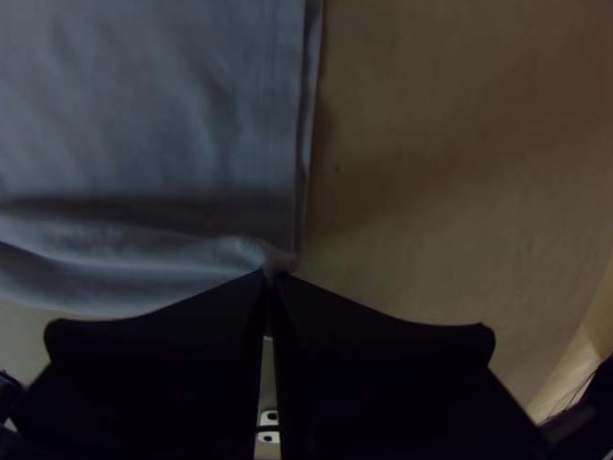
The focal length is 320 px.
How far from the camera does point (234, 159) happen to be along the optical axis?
0.457ft

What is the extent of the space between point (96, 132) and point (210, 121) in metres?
0.061

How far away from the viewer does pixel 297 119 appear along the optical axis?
135mm

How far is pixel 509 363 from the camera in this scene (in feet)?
0.747

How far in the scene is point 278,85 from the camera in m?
0.129

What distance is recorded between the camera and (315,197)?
0.151 meters

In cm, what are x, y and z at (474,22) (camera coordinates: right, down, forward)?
(9.1, -10.2, 12.2)

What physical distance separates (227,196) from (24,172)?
12.7 centimetres

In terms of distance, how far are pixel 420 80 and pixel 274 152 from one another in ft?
0.258

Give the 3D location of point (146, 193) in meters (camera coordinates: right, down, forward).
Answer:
(-0.076, -0.016, 0.137)

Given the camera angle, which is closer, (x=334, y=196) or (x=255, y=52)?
(x=255, y=52)

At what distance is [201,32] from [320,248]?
11.8 centimetres

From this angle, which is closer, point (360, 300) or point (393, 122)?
point (393, 122)

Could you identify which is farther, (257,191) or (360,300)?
(360,300)

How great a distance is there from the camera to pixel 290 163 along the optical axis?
0.142m

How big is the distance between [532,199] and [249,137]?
17.4 centimetres

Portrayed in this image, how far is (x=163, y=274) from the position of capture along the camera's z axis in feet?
0.457

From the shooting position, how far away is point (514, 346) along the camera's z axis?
0.218 metres

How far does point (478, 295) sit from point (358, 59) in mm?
161

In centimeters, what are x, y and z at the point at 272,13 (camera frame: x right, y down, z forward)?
(-1.3, -9.4, 11.5)

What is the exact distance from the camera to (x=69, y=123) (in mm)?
123
